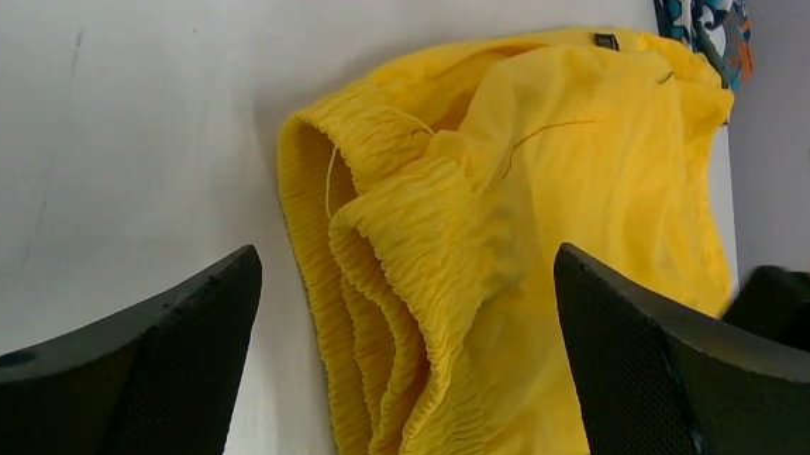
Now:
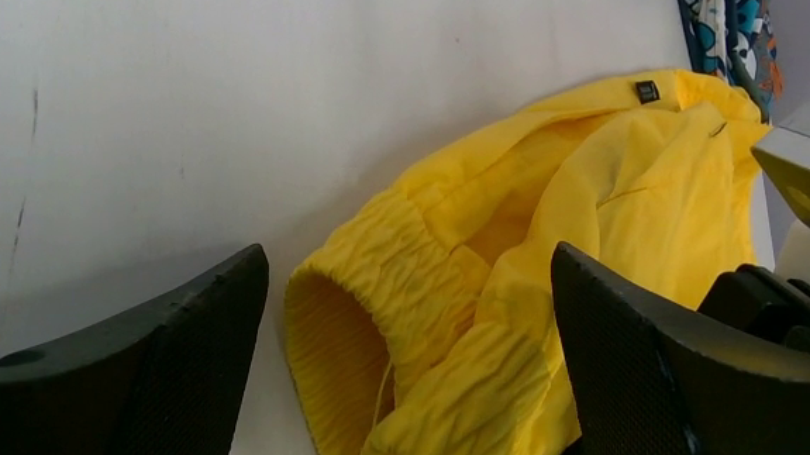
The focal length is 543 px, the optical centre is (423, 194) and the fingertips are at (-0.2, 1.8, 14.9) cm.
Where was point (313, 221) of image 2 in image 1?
[302, 97]
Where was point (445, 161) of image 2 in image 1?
[410, 63]
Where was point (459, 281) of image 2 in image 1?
[415, 151]
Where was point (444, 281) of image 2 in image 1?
[402, 148]
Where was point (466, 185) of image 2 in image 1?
[426, 84]
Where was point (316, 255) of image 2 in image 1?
[301, 111]
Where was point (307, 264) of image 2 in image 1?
[294, 114]
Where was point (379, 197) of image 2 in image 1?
[354, 83]
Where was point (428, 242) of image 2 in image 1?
[392, 120]
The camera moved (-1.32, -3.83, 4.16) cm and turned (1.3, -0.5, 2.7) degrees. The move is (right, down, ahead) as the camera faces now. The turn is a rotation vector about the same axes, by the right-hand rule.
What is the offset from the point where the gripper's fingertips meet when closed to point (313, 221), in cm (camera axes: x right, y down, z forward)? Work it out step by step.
Match in image 1: (302, 97)
Lens distortion: small
With the camera's turn undone = (302, 97) rotated by (-1.3, 0.5, -2.7) degrees = (303, 115)
Disparity in y = 115 - 221 = -106 px
Pixels from centre = 115 - 194 = -79 px
Depth = (focal length * move down - pixels from centre * move ahead) / disparity = (543 * (-3.83) - (-79) * 4.16) / (-106) = (-2079.69 - (-328.64)) / (-106) = -1751.05 / (-106) = 16.5 cm
Right of the camera = (x - centre x) * depth / focal length = (313 - 423) * 16.5 / 543 = -3.3 cm
Down from the camera = (y - centre y) * depth / focal length = (221 - 194) * 16.5 / 543 = 0.8 cm
Offset = (right, down, depth) - fingertips = (-3.3, 0.8, 16.5) - (-0.2, 1.8, 14.9) = (-3.1, -1.0, 1.6) cm
If I closed now, would that point be between the fingertips? no
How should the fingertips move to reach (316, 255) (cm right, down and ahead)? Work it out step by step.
Match in image 1: (301, 111)
Lens distortion: small
With the camera's turn undone = (301, 111) rotated by (-1.3, 0.5, -2.7) degrees = (303, 129)
Disparity in y = 129 - 255 = -126 px
Pixels from centre = 129 - 194 = -65 px
Depth = (focal length * move down - pixels from centre * move ahead) / disparity = (543 * (-3.83) - (-65) * 4.16) / (-126) = (-2079.69 - (-270.4)) / (-126) = -1809.29 / (-126) = 14.4 cm
Right of the camera = (x - centre x) * depth / focal length = (316 - 423) * 14.4 / 543 = -2.8 cm
Down from the camera = (y - centre y) * depth / focal length = (255 - 194) * 14.4 / 543 = 1.6 cm
Offset = (right, down, depth) - fingertips = (-2.8, 1.6, 14.4) - (-0.2, 1.8, 14.9) = (-2.6, -0.2, -0.5) cm
If I closed now, would that point be between the fingertips? maybe
